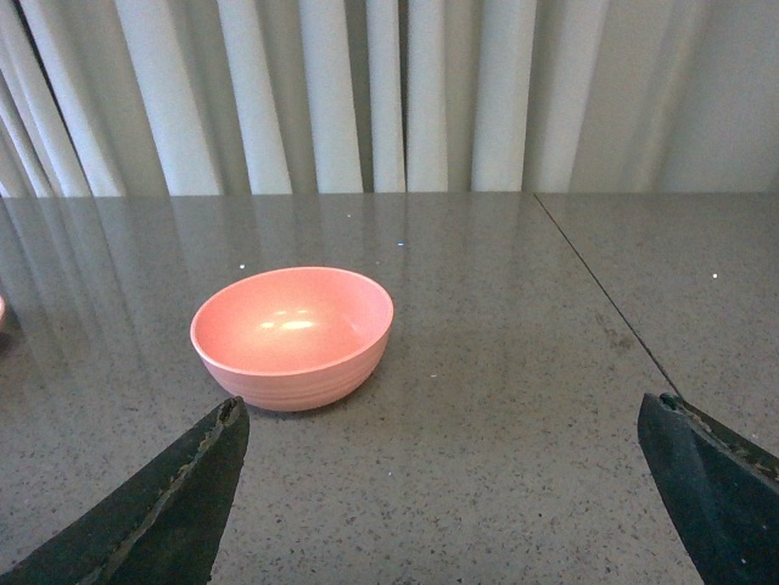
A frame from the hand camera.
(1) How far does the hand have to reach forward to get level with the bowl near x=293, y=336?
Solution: The bowl near x=293, y=336: 0.249 metres.
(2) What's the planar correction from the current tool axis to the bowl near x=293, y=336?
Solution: The gripper should go 0.087 metres to the left and 0.155 metres down.
